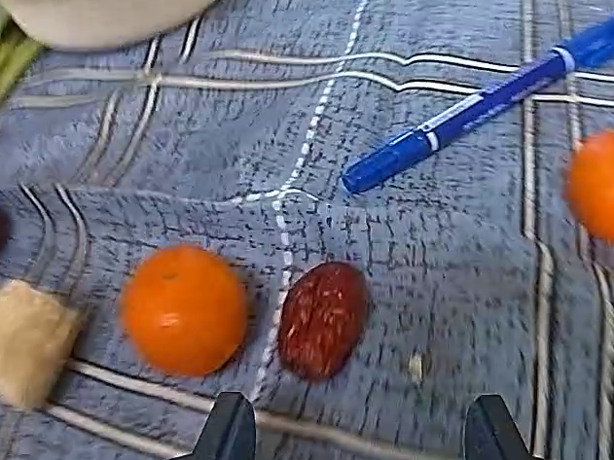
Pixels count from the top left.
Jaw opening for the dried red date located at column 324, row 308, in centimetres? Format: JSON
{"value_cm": 2.0}

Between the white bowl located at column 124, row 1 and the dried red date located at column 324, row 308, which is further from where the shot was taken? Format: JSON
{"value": "white bowl"}

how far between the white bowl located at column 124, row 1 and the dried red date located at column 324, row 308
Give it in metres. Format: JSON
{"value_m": 0.157}

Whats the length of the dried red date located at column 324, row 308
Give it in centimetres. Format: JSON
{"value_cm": 3.0}

